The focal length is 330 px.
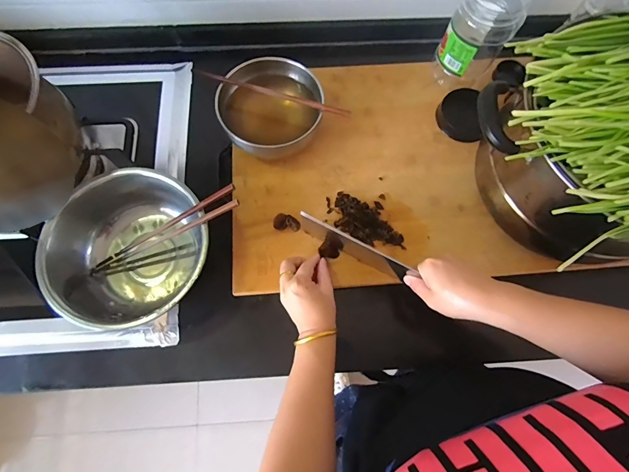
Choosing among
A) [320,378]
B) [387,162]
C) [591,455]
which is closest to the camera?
[591,455]

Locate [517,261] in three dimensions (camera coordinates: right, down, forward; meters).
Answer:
(0.294, 0.037, 0.484)

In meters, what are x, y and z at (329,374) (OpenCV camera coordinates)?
(0.017, 0.158, 0.381)

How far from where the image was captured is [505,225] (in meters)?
0.47

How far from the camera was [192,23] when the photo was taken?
1.986 feet

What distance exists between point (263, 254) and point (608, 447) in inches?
15.64

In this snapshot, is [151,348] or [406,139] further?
[406,139]

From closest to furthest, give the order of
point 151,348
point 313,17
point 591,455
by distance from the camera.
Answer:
point 591,455, point 151,348, point 313,17

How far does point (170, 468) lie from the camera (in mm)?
1110

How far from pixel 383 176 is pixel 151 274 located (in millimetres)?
379

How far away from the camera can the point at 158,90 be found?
58.5 centimetres

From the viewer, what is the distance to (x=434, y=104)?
557 mm

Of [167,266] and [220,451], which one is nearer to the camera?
[167,266]

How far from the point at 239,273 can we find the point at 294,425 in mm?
221

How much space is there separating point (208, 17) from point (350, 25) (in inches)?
10.15

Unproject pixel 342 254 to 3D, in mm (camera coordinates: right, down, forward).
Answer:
(40, 27, 486)

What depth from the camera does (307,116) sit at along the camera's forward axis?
535 millimetres

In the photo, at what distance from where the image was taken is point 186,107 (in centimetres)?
58.0

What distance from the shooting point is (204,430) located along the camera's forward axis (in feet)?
3.65

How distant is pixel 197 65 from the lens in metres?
0.61

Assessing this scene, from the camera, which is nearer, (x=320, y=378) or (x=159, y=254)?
(x=320, y=378)

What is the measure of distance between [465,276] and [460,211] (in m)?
0.18

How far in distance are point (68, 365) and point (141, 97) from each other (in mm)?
440
